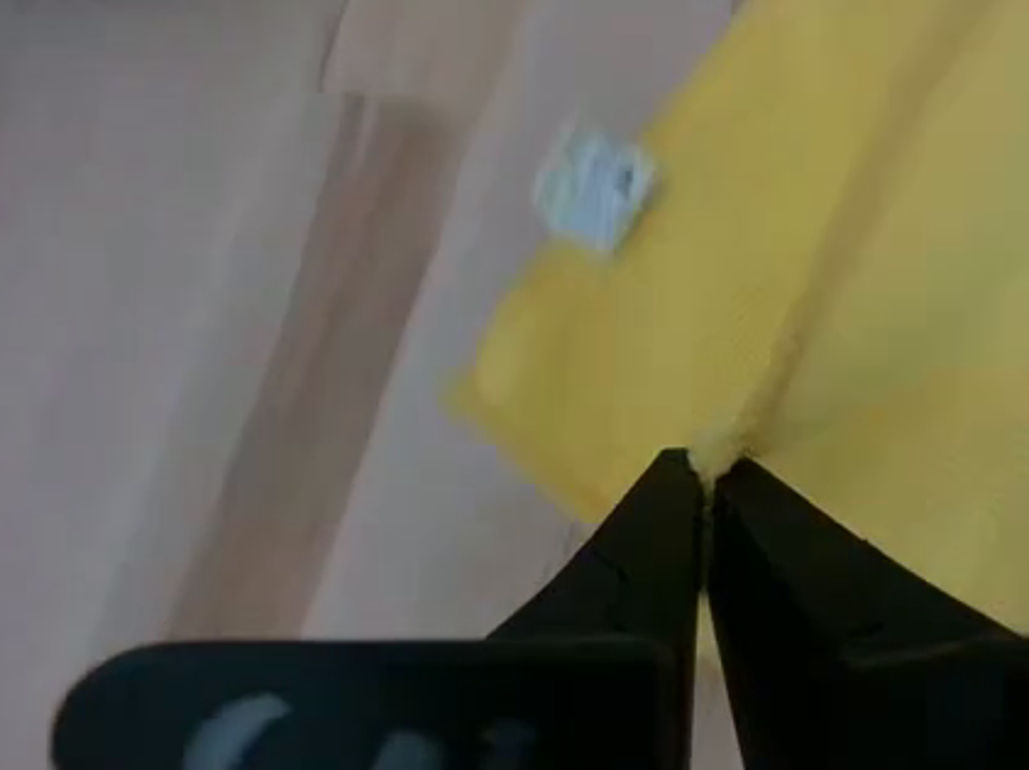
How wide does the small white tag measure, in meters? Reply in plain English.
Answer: About 0.023 m, judging by the image.
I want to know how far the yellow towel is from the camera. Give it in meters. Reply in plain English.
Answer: Depth: 0.148 m.
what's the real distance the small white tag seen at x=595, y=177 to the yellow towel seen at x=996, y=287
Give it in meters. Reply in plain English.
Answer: I get 0.080 m.
